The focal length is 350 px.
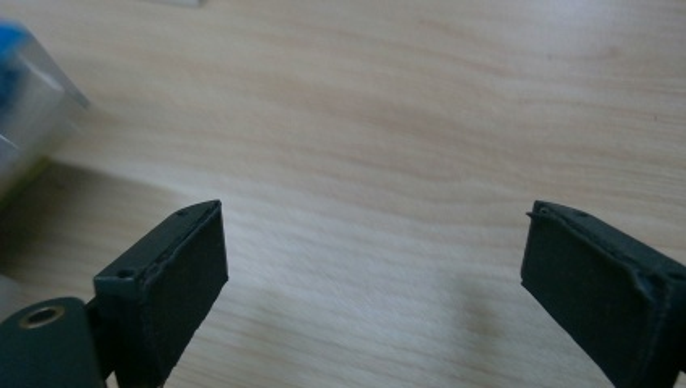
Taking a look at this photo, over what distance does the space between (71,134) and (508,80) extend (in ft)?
0.663

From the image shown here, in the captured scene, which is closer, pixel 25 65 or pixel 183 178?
pixel 25 65

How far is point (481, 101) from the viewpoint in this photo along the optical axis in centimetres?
15.8

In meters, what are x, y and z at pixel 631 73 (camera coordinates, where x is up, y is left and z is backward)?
(0.056, -0.135, -0.163)

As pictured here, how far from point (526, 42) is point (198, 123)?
165 mm

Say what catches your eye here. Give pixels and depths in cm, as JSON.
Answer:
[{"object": "magazines", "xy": [26, 122], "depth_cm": 10.0}]

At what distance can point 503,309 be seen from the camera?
4.50 inches

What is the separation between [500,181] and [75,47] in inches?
8.85

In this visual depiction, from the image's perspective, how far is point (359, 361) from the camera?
0.109 meters

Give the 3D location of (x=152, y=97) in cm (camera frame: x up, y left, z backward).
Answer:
(4.6, 9.1, -16.7)

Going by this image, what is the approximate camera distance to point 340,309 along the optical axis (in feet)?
0.382

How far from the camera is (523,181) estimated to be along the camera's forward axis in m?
0.137

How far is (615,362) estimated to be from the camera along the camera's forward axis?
0.066 metres

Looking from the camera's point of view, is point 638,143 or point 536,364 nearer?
point 536,364

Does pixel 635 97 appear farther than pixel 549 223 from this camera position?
Yes

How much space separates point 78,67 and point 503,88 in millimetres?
212

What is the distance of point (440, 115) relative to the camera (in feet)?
0.507

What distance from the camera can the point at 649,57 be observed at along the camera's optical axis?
0.168 meters
